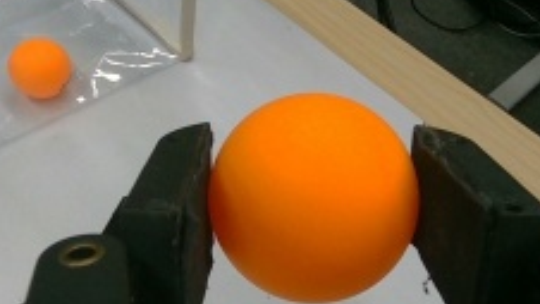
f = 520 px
1. How wide is the small orange ball at <39, 65> where the fingers would close on it?
(A) 7.6 centimeters
(B) 1.8 centimeters
(C) 3.7 centimeters
(C) 3.7 centimeters
2. what depth is the small orange ball at <39, 65> at
(A) 20.9 centimeters
(B) 13.0 centimeters
(C) 54.2 centimeters
(D) 33.7 centimeters
(D) 33.7 centimeters
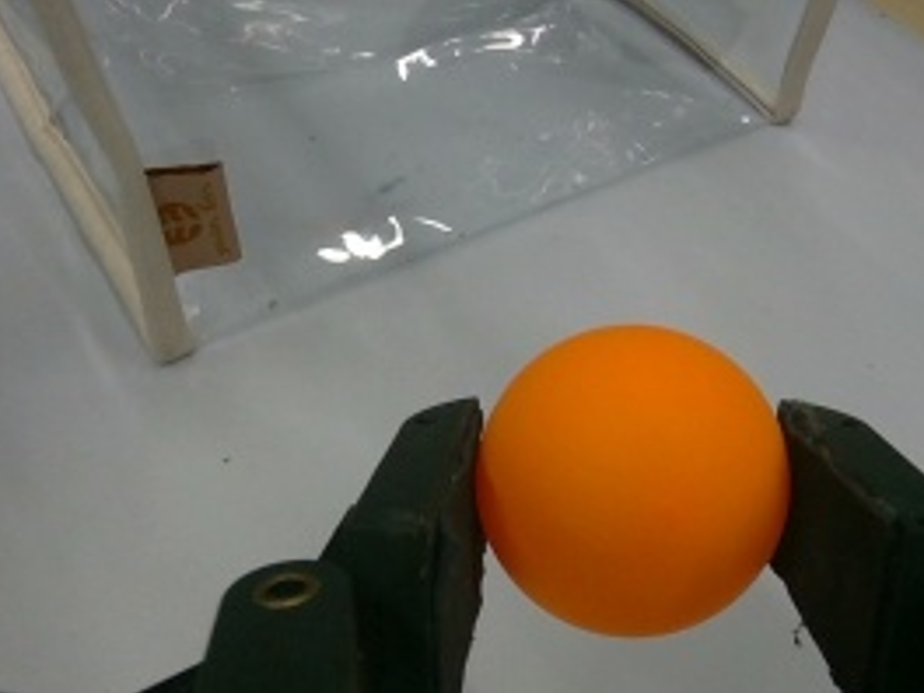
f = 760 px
3. How wide is the orange ball at <631, 477> where the fingers would close on it?
(A) 3.3 centimeters
(B) 1.6 centimeters
(C) 6.9 centimeters
(A) 3.3 centimeters
4. what depth is the orange ball at <631, 477> at
(A) 4.2 centimeters
(B) 2.6 centimeters
(C) 7.0 centimeters
(C) 7.0 centimeters
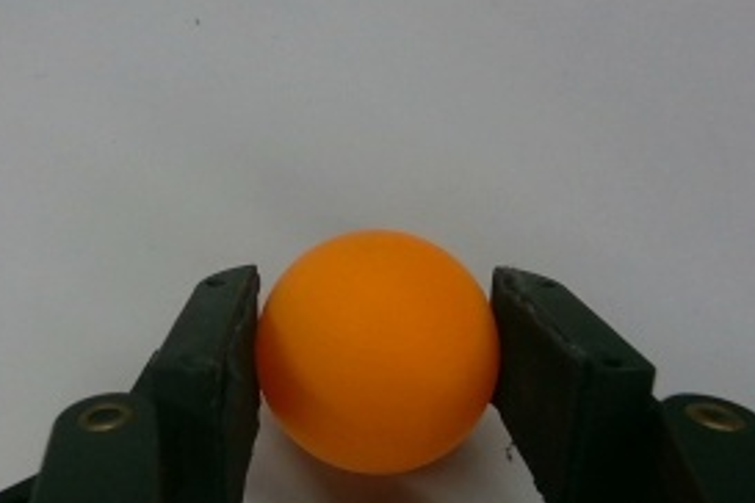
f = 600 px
5. what depth is the orange ball at <377, 330> at
(A) 7.7 centimeters
(B) 25.1 centimeters
(C) 13.9 centimeters
(A) 7.7 centimeters
